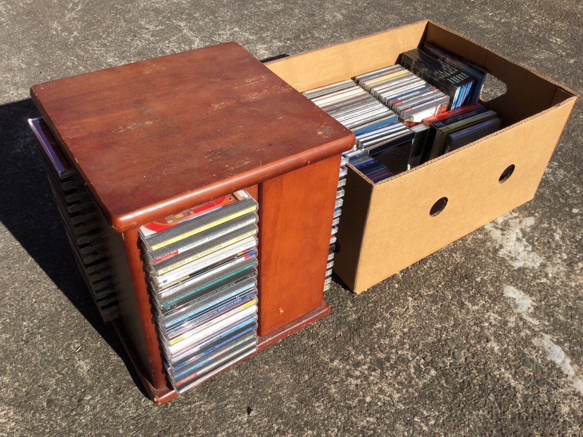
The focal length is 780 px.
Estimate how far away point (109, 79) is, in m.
0.953
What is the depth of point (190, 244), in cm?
84.0
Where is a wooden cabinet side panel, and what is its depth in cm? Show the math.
Position in the image: (295, 242)
Edges: (277, 328), (309, 165)
Size in the image = √((309 − 277)² + (328 − 165)²) = 166 px
Real size ≈ 20.6 cm
Depth = focal length × real size ÷ size in the image = 780 × 20.6 ÷ 166 = 96.8 cm
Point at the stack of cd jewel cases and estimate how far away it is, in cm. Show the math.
Position in the image: (77, 221)
Edges: (39, 118), (114, 317)
Size in the image = √((114 − 39)² + (317 − 118)²) = 213 px
Real size ≈ 26.3 cm
Depth = focal length × real size ÷ size in the image = 780 × 26.3 ÷ 213 = 96.3 cm
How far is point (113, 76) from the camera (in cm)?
96.0
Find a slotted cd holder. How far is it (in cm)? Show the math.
Position in the image: (194, 165)
Edges: (80, 74), (328, 305)
Size in the image = √((328 − 80)² + (305 − 74)²) = 339 px
Real size ≈ 39.5 cm
Depth = focal length × real size ÷ size in the image = 780 × 39.5 ÷ 339 = 90.9 cm
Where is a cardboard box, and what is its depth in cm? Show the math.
Position in the image: (447, 177)
Edges: (335, 256), (533, 72)
Size in the image = √((533 − 335)² + (256 − 72)²) = 270 px
Real size ≈ 40.2 cm
Depth = focal length × real size ÷ size in the image = 780 × 40.2 ÷ 270 = 116.1 cm
